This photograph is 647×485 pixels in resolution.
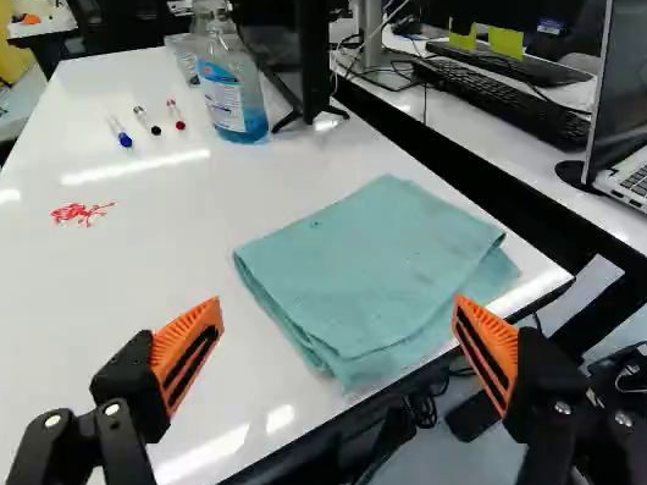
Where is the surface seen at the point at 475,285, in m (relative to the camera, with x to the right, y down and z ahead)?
(0.147, 0.041, 0.276)

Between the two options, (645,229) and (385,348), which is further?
(645,229)

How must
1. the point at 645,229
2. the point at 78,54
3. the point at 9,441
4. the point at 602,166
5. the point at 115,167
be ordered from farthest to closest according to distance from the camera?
the point at 78,54, the point at 115,167, the point at 602,166, the point at 645,229, the point at 9,441

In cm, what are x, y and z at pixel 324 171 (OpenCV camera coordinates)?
(0.2, -10.7, 44.0)

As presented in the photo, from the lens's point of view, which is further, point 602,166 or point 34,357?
point 602,166

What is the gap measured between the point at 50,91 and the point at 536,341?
3.424 ft

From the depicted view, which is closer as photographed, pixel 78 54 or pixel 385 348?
pixel 385 348

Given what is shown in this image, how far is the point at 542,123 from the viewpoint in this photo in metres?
0.472

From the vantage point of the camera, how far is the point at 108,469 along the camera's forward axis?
8.9 centimetres

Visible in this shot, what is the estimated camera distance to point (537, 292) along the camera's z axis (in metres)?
0.280

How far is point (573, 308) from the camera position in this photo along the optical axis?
1144 mm

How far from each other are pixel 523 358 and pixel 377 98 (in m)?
0.630

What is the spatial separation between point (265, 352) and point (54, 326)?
7.77 inches

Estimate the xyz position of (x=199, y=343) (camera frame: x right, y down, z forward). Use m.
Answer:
(-0.066, 0.054, 0.158)

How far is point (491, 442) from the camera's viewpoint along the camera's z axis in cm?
82.8

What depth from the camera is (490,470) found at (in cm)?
78.2

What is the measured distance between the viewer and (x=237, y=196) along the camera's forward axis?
400mm

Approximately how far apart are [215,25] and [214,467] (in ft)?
1.678

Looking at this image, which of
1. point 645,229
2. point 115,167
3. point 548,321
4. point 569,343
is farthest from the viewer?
point 548,321

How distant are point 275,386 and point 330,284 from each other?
0.097 m

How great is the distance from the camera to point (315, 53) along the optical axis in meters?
0.410

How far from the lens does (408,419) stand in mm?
839

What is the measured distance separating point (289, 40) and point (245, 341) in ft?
1.348
